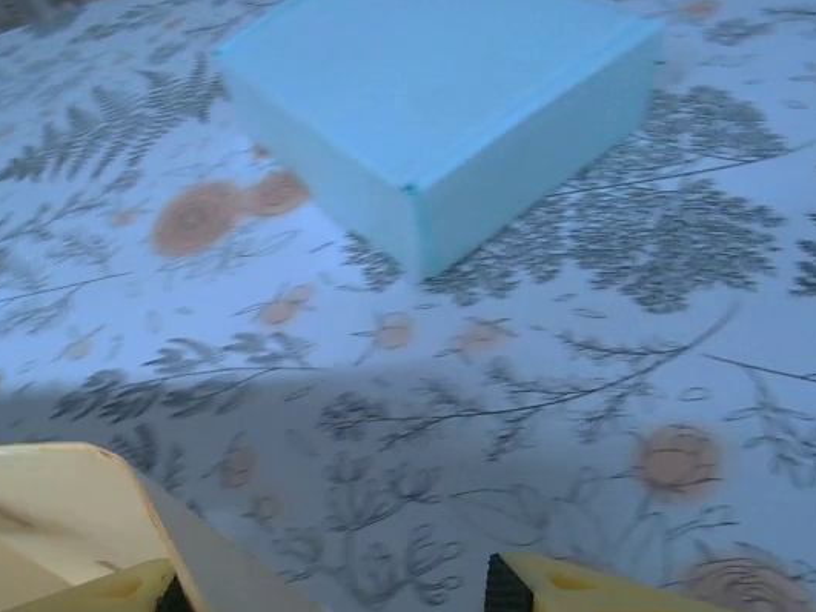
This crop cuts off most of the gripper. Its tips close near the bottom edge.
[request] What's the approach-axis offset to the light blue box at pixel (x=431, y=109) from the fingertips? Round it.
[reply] about 0.14 m
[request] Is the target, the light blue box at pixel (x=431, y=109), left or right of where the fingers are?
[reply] right
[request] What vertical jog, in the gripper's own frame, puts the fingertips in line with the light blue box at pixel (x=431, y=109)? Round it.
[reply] 0.06 m up
